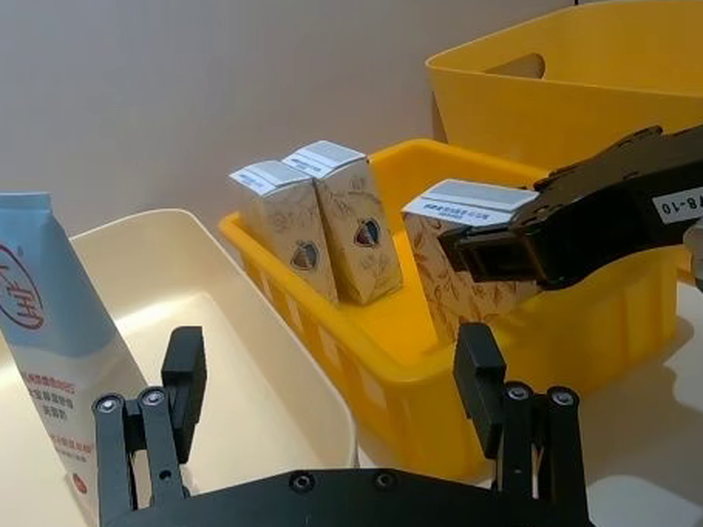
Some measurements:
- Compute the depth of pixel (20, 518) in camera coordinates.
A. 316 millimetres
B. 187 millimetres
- A.
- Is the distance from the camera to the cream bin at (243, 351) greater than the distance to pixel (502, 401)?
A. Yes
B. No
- A.
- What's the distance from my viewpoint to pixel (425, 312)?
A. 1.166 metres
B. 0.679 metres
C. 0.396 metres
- C.
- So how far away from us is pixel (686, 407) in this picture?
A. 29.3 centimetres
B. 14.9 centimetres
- A.
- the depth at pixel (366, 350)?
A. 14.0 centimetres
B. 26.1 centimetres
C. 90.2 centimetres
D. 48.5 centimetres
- B.
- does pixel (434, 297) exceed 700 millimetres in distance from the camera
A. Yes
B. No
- B.
